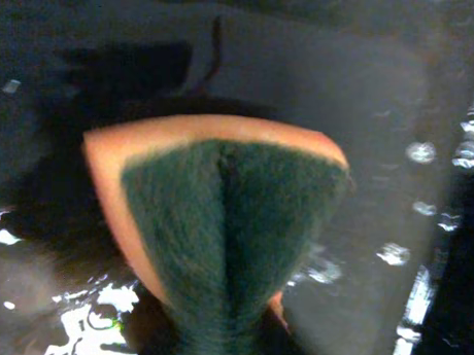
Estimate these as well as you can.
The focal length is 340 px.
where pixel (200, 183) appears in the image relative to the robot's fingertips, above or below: above
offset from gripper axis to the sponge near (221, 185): right: 1 millimeter and up: 31 millimeters
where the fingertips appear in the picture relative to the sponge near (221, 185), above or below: below
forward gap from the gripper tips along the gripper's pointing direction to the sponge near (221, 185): 14 millimeters
